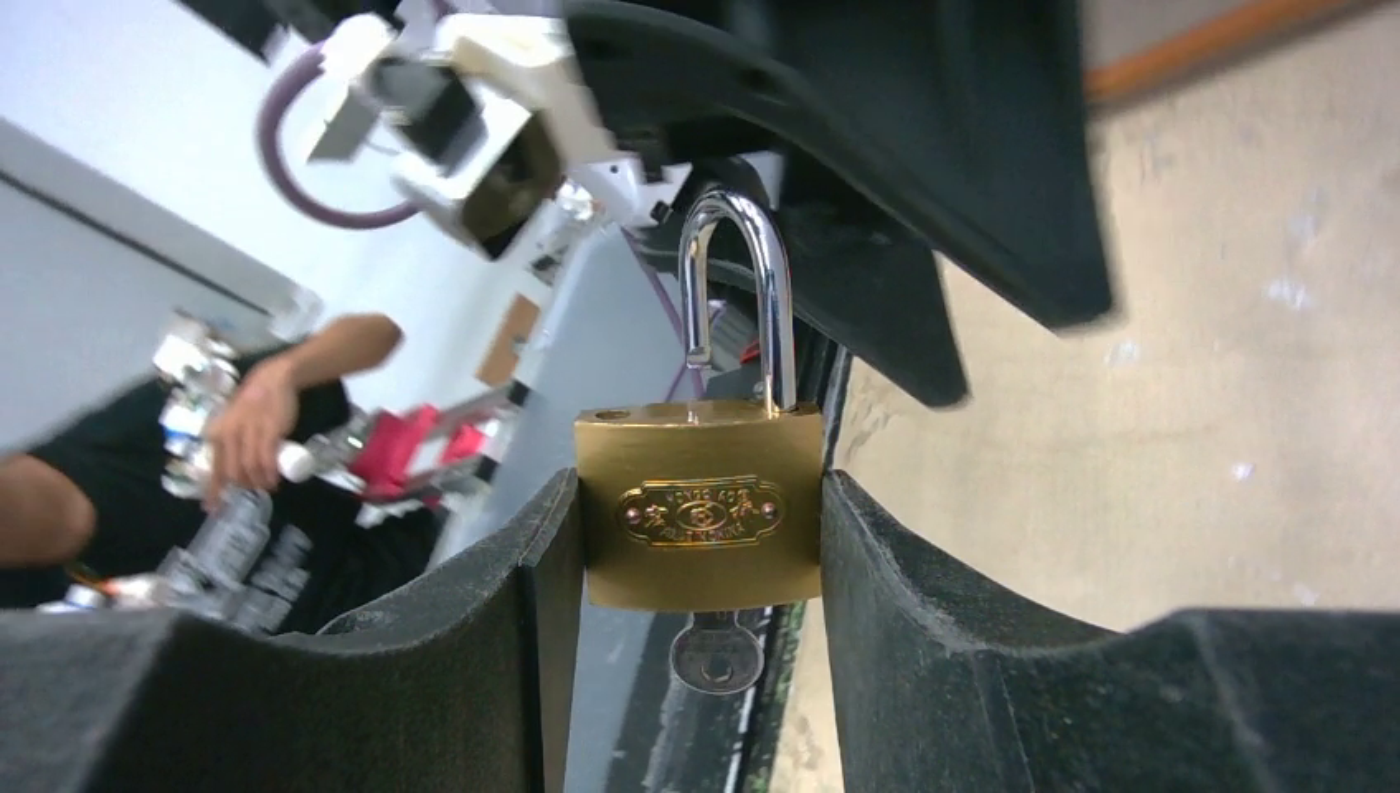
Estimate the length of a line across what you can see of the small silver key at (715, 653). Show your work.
Actual span: about 2.0 cm
Edge pixels: (671, 653), (761, 653)
Apparent span = 761 - 671 = 90 px
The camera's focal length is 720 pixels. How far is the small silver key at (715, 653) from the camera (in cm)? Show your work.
Depth = focal length * actual span / apparent span = 720 * 2.0 / 90 = 16.0 cm
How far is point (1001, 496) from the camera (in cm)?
37.1
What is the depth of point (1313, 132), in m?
0.343
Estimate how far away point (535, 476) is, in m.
0.790
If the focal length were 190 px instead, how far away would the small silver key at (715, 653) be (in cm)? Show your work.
Depth = focal length * actual span / apparent span = 190 * 2.0 / 90 = 4.2 cm
